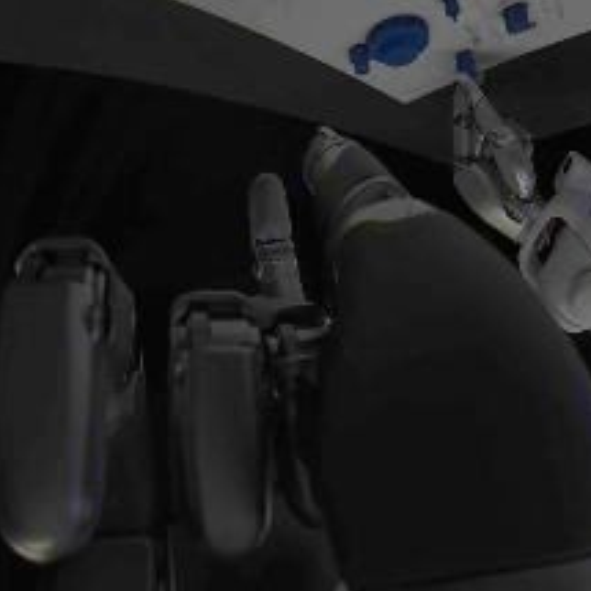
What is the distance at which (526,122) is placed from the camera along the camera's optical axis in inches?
21.79

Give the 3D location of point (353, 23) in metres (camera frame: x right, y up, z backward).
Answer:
(0.046, 0.193, -0.288)

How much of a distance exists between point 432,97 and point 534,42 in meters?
0.17

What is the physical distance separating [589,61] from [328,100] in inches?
14.07

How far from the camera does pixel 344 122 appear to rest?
0.53m

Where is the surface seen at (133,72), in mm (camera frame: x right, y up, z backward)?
(-166, 171, -324)

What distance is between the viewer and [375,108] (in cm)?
48.4

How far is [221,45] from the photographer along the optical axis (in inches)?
12.15

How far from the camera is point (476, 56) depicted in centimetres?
34.3

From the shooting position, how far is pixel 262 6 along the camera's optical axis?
25.7 cm

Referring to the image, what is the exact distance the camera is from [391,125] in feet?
1.81

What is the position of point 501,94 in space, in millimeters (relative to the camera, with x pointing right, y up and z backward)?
(297, 235, -447)

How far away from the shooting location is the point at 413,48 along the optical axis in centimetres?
30.3

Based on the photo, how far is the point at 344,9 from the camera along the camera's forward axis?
0.27m
